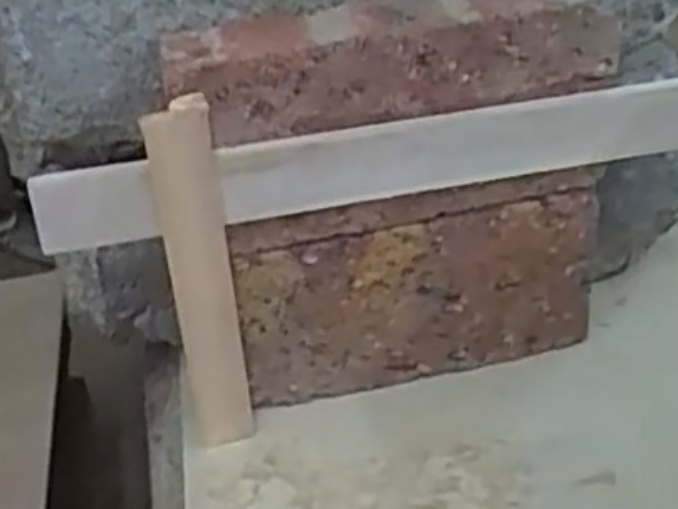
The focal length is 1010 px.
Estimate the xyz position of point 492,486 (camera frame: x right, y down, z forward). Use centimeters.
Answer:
(7.3, 11.0, 48.5)

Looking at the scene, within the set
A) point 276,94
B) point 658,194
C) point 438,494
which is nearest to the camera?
point 276,94

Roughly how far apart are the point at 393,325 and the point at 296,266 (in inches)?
2.68

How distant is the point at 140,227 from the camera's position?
1.457ft

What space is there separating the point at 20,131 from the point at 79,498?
0.855 metres

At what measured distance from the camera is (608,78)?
0.475 metres

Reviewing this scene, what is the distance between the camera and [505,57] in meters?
0.448

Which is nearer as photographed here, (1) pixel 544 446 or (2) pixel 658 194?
(1) pixel 544 446

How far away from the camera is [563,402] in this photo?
0.532 m

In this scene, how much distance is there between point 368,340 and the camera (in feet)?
1.732

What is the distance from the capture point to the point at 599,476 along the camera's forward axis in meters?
0.482

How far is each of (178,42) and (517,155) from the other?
16.5 centimetres

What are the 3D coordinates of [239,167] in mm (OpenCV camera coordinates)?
(-44, -39, 442)

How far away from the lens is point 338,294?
510mm

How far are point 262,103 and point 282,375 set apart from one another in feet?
0.522

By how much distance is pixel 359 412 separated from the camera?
53.7 centimetres

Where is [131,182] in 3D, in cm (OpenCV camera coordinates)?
(-9.0, -3.1, 43.4)

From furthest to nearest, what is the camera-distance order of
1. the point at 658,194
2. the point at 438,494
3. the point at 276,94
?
the point at 658,194, the point at 438,494, the point at 276,94

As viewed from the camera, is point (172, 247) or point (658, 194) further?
point (658, 194)

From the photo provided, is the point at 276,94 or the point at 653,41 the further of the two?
the point at 653,41

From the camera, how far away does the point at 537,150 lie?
0.475 metres

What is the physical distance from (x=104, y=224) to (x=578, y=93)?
0.732 feet

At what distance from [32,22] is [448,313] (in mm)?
252
